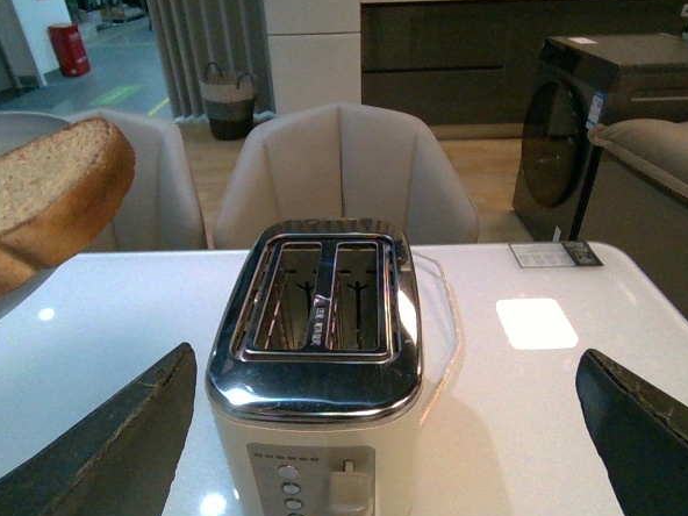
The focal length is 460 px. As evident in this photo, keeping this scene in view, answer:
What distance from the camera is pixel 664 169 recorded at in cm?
125.5

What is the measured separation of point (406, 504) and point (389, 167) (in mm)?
662

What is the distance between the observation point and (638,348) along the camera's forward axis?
0.58 meters

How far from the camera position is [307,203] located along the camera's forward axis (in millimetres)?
925

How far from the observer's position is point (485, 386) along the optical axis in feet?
1.74

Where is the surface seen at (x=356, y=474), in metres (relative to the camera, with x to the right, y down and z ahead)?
(0.008, 0.140, 0.296)

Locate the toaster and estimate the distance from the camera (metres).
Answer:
(319, 359), 0.311 metres

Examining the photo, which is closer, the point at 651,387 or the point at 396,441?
the point at 651,387

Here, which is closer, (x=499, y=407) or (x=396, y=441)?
(x=396, y=441)

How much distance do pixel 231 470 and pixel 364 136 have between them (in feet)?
2.34

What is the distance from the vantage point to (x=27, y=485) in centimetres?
6.2

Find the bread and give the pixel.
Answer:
(40, 201)

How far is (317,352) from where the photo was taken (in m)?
0.32

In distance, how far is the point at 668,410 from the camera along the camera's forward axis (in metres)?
0.08

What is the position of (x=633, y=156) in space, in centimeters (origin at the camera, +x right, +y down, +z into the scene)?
(87.4, -30.7, 137.7)

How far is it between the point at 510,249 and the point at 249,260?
0.50 metres

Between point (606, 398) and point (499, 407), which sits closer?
point (606, 398)

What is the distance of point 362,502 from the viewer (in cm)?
29.5

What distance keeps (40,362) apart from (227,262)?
0.974 feet
